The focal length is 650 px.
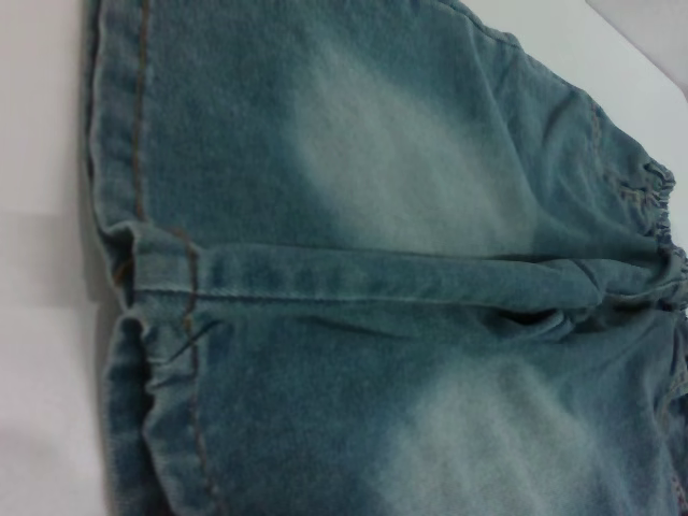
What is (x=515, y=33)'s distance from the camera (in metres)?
0.453

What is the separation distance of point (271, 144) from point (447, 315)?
9.5 centimetres

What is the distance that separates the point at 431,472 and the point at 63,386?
0.479 ft

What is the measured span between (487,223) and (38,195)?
0.758 feet

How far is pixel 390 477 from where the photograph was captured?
237 mm

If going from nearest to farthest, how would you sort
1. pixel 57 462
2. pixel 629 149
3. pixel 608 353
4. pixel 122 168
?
pixel 57 462
pixel 122 168
pixel 608 353
pixel 629 149

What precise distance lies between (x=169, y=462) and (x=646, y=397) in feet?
1.169

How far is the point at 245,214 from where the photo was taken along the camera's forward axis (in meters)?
0.223

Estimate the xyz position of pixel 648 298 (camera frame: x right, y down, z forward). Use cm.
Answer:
(20.9, 2.6, 44.4)

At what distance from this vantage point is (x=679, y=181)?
69.1cm

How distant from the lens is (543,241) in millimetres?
378

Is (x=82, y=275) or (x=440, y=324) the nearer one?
(x=82, y=275)

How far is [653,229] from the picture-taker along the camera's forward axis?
1.714ft

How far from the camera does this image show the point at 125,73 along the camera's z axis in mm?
200

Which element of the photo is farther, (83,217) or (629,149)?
(629,149)

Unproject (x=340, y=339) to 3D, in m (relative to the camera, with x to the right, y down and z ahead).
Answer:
(0.001, 0.029, 0.239)

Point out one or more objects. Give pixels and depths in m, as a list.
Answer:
- waistband [656, 194]: 0.540 m
- hems [141, 247]: 0.163 m

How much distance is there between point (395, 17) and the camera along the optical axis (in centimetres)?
32.5
